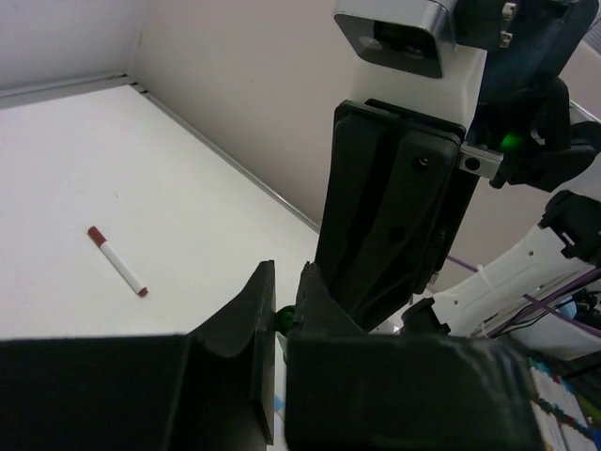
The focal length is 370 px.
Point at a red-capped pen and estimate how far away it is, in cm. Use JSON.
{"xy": [117, 260], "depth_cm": 49.6}
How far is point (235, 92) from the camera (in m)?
0.829
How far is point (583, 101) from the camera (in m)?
0.603
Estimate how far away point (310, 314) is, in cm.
9.1
